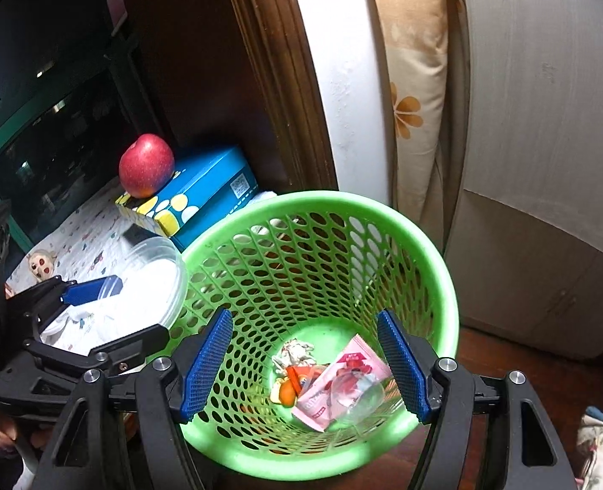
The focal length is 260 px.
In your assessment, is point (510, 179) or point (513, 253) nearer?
point (510, 179)

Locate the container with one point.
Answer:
(155, 280)

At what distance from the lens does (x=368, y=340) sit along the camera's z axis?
394mm

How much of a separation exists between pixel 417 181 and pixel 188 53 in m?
0.55

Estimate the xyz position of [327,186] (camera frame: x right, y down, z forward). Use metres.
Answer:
(0.040, -0.090, 0.392)

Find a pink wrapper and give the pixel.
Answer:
(345, 373)

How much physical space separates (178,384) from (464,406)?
8.6cm

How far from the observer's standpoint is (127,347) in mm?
113

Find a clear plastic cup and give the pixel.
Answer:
(358, 395)

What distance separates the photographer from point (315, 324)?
16.85 inches

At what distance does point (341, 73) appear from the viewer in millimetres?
364

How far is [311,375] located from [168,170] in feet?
1.16

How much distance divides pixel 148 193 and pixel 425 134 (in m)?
0.52

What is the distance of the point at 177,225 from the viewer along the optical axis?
289mm

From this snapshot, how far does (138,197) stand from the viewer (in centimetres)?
31.7

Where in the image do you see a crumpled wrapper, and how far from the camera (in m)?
(296, 350), 0.379 m

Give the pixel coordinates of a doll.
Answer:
(42, 265)

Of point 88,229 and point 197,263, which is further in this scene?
point 88,229

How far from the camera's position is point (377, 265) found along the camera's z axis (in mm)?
285

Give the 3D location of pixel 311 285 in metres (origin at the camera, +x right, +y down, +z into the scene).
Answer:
(0.015, 0.058, 0.372)

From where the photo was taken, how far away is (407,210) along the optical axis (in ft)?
2.17

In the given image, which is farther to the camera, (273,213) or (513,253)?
(513,253)
